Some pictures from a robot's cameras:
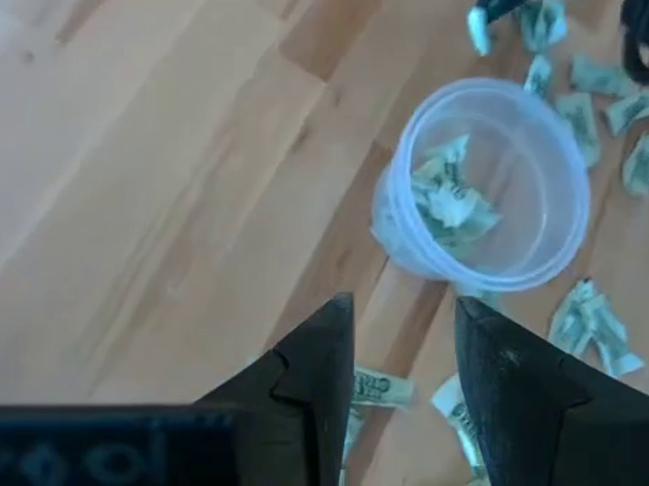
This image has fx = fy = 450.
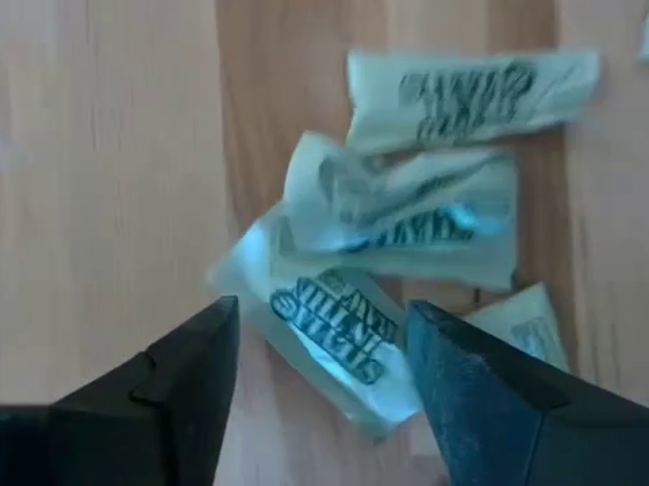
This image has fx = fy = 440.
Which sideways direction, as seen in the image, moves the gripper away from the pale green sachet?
left
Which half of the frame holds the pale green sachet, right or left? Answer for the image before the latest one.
right
